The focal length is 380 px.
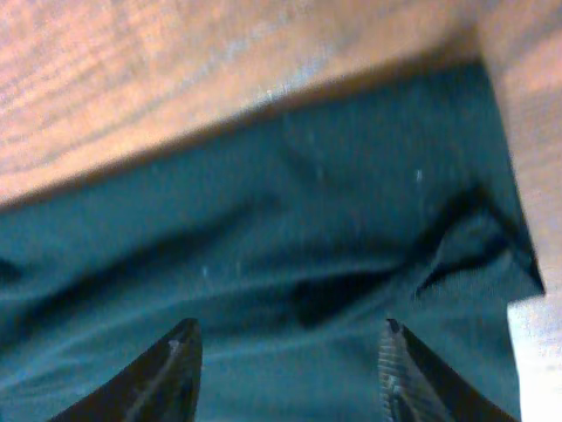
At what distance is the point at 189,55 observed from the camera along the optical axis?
0.173m

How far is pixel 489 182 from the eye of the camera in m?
0.162

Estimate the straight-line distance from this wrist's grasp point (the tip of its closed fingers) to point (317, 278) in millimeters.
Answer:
108

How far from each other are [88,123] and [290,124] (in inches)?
4.26

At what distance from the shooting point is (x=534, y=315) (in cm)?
18.4

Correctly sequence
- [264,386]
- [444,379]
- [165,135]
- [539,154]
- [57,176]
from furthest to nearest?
[264,386] → [57,176] → [165,135] → [539,154] → [444,379]

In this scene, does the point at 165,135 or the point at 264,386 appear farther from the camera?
the point at 264,386

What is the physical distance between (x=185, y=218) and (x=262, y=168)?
0.178 feet

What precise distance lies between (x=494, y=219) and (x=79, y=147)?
212 mm

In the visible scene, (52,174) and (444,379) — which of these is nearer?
(444,379)

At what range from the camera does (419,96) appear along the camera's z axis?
156 millimetres

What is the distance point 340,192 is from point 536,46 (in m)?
0.096

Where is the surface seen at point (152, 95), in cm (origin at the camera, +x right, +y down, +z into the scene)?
(-6.2, -5.6, 18.5)

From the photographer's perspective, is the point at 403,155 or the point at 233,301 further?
the point at 233,301

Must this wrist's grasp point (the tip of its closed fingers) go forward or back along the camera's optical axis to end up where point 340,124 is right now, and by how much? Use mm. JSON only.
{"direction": "forward", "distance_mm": 74}

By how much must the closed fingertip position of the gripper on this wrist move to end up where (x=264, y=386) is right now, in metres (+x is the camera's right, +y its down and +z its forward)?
(-0.013, 0.080, 0.153)

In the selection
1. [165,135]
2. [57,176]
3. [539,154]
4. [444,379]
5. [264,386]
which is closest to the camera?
[444,379]

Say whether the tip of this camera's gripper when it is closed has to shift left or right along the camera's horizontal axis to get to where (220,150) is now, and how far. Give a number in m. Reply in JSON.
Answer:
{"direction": "left", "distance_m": 0.032}

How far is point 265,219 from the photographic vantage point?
0.642 feet

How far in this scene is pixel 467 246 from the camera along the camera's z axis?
176 millimetres

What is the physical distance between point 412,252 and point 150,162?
0.141 m

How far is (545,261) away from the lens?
0.566 feet

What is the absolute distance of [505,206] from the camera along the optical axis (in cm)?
16.5

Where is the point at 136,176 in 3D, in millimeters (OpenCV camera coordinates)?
(-77, -18, 204)

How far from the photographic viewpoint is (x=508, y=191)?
0.162 meters

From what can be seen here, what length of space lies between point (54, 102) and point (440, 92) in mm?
189

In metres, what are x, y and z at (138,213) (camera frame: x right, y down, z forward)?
(-0.079, 0.002, 0.213)
